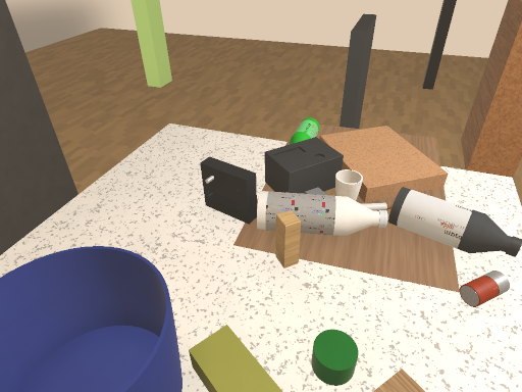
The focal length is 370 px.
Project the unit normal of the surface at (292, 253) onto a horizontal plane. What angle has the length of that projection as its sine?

90°

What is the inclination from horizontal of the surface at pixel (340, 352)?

0°

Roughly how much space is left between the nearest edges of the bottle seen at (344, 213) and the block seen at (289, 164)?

3 centimeters

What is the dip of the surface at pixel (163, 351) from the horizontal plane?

89°

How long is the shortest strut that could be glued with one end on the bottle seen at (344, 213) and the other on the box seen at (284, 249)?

3 centimeters

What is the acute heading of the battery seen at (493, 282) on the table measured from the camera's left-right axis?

25°

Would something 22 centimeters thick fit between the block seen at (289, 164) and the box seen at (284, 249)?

nope

